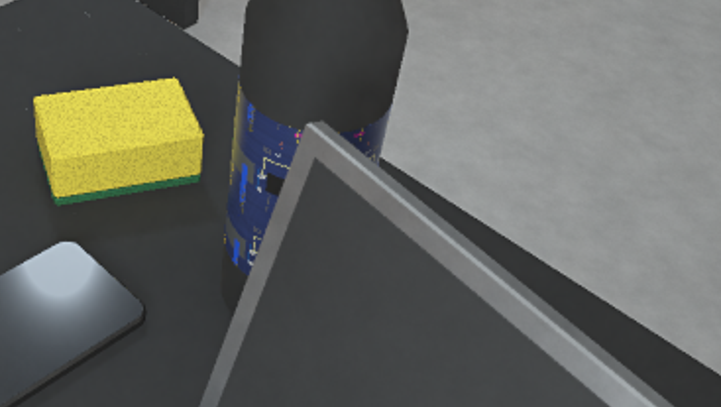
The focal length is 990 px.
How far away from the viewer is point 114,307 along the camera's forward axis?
541mm

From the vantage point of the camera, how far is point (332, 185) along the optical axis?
0.342 m

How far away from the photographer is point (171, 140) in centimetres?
60.4

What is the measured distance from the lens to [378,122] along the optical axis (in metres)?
0.472

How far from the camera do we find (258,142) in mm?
472

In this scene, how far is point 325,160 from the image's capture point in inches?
13.48

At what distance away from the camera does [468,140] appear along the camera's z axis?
1891 millimetres

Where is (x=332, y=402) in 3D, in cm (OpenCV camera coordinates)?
(-1.1, 7.3, 36.1)

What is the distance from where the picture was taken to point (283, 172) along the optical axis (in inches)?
18.69
